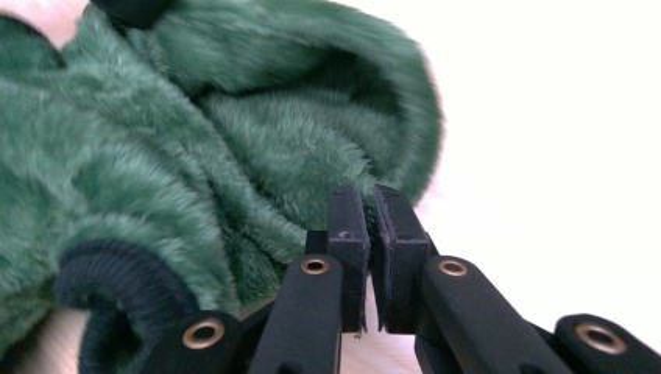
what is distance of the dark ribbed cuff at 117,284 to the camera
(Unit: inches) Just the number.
2.9
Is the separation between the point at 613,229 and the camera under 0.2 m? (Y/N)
Y
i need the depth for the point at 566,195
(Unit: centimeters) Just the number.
13.8
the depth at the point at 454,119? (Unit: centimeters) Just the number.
15.6
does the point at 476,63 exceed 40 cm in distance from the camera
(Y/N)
N
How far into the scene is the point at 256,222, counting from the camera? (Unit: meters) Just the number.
0.093
